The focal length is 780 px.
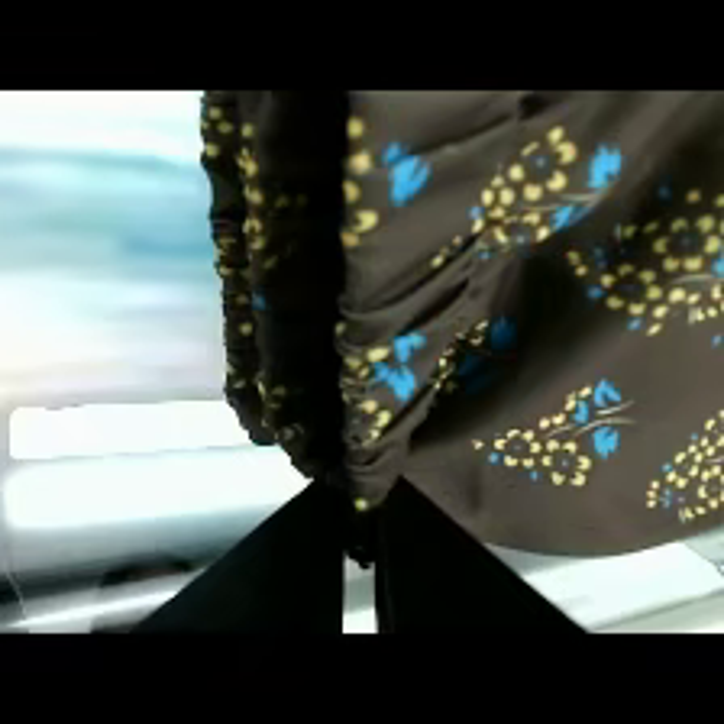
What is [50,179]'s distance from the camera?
0.429 feet

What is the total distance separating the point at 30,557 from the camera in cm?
16.7

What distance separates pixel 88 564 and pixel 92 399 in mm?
42

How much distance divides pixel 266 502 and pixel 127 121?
0.093 metres

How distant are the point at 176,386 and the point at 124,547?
4.4 cm

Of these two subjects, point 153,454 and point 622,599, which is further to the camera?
point 622,599

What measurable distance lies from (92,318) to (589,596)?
20.2 centimetres

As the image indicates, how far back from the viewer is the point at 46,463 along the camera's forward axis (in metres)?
0.157

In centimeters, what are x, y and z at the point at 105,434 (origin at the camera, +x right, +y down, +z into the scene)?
(-4.8, 1.2, 15.9)

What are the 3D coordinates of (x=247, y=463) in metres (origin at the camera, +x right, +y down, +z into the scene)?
(-0.021, 0.020, 0.178)

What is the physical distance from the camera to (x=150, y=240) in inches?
5.59

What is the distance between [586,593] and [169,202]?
20.3cm

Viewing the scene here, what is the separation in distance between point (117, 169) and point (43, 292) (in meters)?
0.026

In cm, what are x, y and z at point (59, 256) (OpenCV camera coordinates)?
(-4.9, -2.1, 13.8)

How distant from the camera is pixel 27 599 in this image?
0.557ft

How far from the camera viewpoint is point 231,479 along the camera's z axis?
0.591 feet

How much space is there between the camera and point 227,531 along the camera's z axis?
0.610 ft

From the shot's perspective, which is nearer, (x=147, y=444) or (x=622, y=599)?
(x=147, y=444)

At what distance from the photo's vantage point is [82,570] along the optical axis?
0.568 feet

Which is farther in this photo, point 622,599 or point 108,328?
point 622,599

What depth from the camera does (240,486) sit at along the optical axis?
0.181 meters
